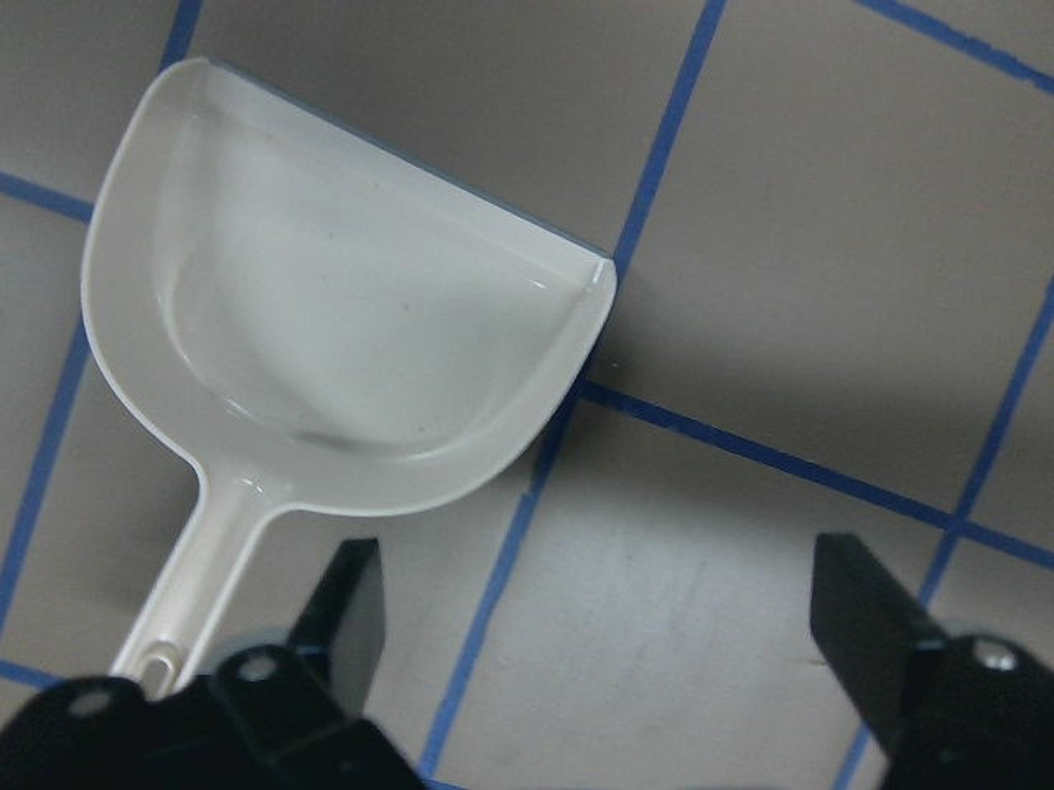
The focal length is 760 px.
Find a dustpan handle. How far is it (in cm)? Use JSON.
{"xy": [236, 502], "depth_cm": 34.6}
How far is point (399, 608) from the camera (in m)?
0.39
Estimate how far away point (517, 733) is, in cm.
40.2
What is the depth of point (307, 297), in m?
0.37
